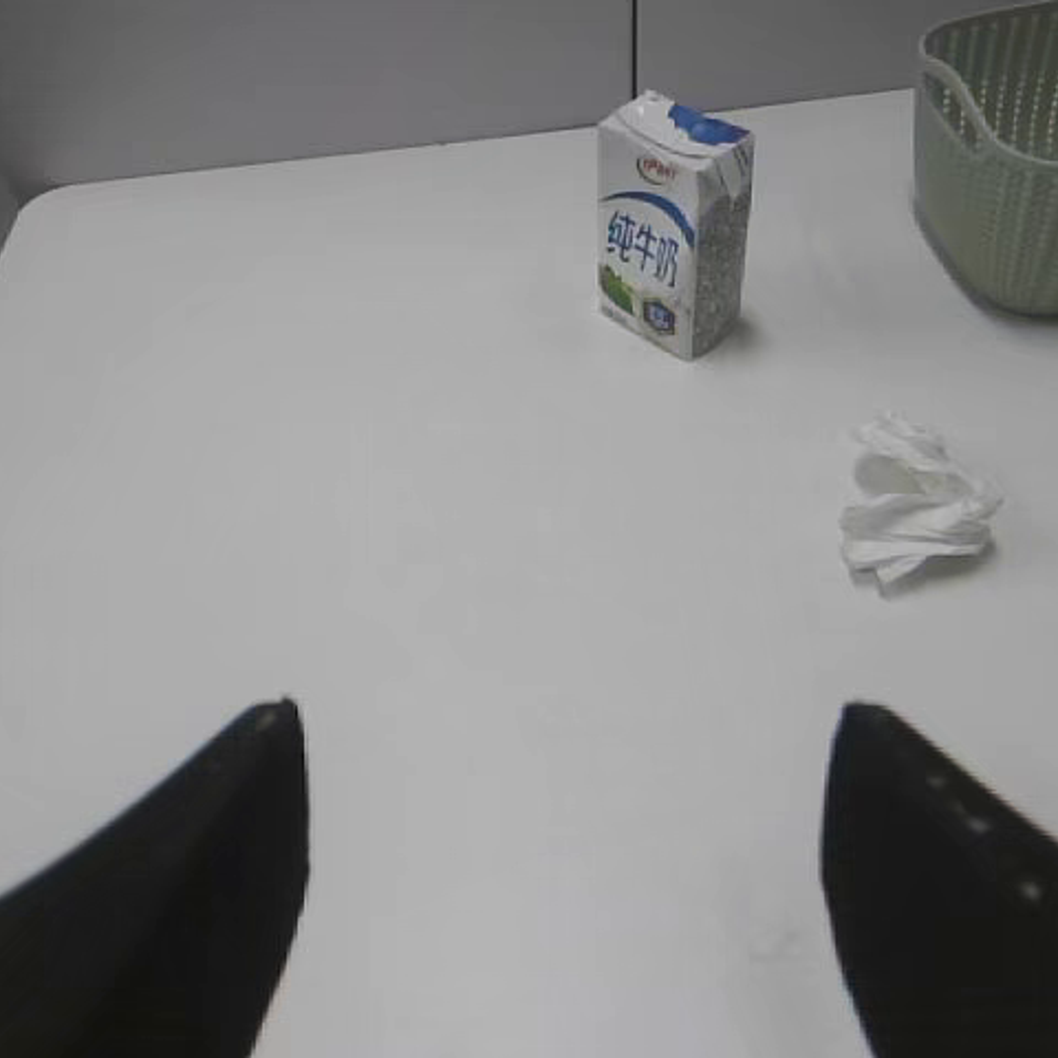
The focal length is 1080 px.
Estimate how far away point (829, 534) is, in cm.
43.4
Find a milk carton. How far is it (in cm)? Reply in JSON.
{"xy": [677, 166], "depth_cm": 45.0}
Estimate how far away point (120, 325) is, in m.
0.577
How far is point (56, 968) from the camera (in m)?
0.070
